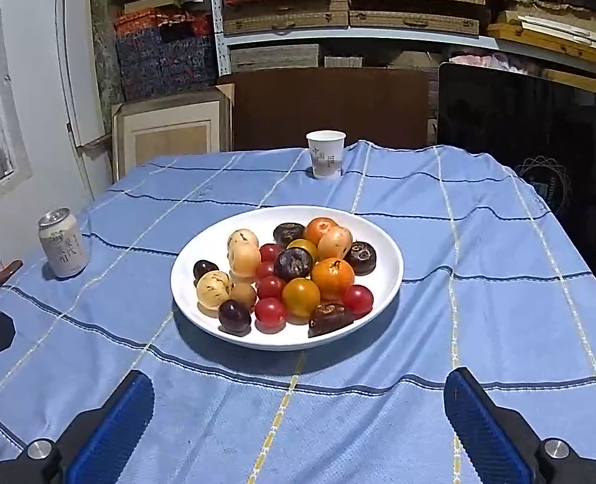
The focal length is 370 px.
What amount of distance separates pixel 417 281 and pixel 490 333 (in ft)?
0.366

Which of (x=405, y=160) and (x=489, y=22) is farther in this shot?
(x=489, y=22)

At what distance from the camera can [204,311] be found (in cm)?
36.7

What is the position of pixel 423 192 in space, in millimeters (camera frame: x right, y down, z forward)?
(225, -90, 624)

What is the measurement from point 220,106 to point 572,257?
1444 mm

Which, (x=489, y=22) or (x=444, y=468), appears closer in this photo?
(x=444, y=468)

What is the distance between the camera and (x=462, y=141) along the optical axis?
1.326 m

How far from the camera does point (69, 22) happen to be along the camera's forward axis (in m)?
1.211

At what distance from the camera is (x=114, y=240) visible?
545mm

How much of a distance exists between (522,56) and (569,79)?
0.748 feet

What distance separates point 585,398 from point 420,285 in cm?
22.4

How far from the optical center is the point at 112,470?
7.2 cm

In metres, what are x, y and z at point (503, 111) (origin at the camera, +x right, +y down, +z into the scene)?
(0.807, -0.532, 1.219)

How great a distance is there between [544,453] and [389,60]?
5.339 feet

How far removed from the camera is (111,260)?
0.497 meters

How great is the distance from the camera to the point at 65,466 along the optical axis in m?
0.057

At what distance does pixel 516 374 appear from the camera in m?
0.279

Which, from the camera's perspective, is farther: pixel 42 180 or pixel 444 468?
pixel 42 180

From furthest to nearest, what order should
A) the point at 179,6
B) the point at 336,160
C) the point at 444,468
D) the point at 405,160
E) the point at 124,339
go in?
the point at 179,6 > the point at 405,160 > the point at 336,160 > the point at 124,339 > the point at 444,468

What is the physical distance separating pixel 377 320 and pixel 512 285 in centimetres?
18.2

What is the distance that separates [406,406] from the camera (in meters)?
0.266

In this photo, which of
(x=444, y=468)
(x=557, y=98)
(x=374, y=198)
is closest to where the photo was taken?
(x=444, y=468)

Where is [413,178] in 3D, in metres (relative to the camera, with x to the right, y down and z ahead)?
(0.221, -0.125, 0.673)
